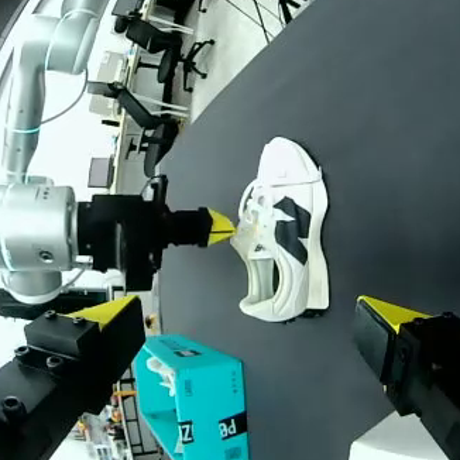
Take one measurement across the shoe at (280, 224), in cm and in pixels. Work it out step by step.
Real size ≈ 27.7 cm
Opposite edges: (280, 138), (280, 321)
Apparent size = 321 - 138 = 183 px
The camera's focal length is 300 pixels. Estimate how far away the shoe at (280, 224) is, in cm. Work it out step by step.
Distance = focal length · real size / apparent size = 300 · 27.7 / 183 = 45.4 cm
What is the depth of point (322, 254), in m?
0.42
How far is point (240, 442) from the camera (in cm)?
49.0
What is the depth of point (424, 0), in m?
0.31
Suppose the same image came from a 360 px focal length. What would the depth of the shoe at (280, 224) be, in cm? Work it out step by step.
Distance = focal length · real size / apparent size = 360 · 27.7 / 183 = 54.5 cm
